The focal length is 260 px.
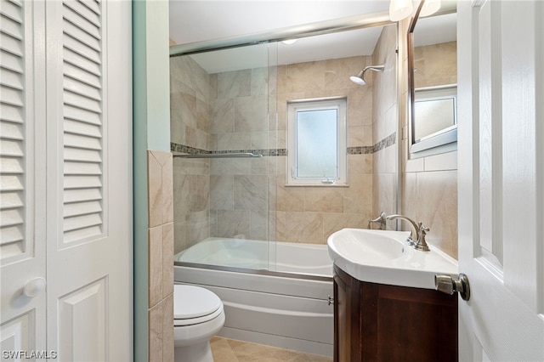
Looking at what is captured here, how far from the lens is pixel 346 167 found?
261 centimetres

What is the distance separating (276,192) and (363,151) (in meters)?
0.96

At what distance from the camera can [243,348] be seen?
175 cm

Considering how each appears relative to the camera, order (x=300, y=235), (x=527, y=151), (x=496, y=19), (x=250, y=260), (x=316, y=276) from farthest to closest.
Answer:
(x=300, y=235)
(x=250, y=260)
(x=316, y=276)
(x=496, y=19)
(x=527, y=151)

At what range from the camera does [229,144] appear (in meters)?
2.43

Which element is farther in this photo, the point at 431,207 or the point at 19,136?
the point at 431,207

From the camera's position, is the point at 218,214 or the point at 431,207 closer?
the point at 431,207

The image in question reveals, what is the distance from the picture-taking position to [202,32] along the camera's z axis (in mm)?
2182

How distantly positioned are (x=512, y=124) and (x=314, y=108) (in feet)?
7.80

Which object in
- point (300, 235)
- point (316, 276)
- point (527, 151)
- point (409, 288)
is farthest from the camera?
point (300, 235)

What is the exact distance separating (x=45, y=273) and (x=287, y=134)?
7.96ft

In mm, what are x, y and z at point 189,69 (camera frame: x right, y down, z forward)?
(-724, -987, 2277)

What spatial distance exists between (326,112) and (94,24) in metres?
2.29

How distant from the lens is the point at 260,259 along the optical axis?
2.10 m

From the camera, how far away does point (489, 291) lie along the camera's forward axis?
1.69 feet

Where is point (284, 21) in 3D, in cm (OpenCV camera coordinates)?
(10, -125, 203)

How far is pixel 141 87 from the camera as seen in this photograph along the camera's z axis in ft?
2.56

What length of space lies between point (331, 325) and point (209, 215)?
4.61 ft

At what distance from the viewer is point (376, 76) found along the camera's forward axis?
230cm

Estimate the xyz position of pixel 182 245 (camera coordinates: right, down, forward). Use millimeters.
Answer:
(-768, 549, 2209)

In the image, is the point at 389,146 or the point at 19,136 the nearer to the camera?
the point at 19,136

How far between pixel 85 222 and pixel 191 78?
1985mm

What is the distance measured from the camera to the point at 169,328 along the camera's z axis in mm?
899
